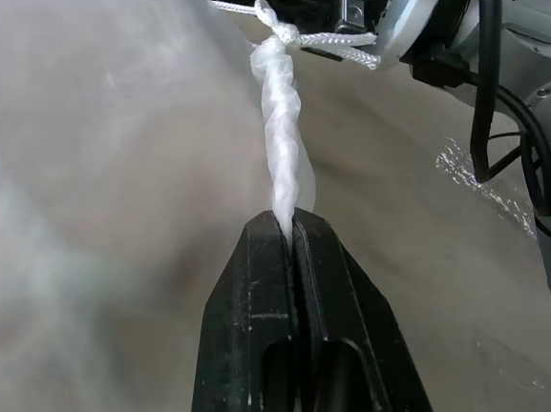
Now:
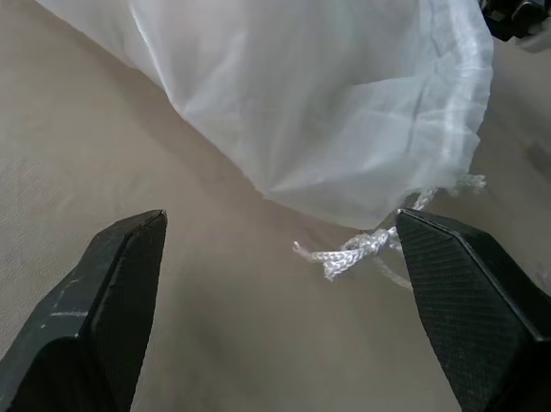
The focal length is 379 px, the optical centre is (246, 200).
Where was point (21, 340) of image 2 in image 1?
on the gripper
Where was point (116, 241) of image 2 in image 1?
on the gripper
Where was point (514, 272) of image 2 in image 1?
on the gripper
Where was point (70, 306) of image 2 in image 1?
on the gripper
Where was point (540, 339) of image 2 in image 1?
on the gripper
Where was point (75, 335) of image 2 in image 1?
on the gripper
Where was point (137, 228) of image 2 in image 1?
on the gripper
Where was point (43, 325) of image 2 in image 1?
on the gripper
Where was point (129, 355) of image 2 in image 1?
on the gripper
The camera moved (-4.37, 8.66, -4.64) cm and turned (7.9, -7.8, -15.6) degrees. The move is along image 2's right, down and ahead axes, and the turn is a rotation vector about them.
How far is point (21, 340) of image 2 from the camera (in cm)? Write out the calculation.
Match in image 1: it moves with the camera, so can't triangulate
Depth by eye: about 5.8 cm
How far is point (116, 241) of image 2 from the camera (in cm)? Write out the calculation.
Match in image 1: it moves with the camera, so can't triangulate
Depth by eye: about 7.6 cm
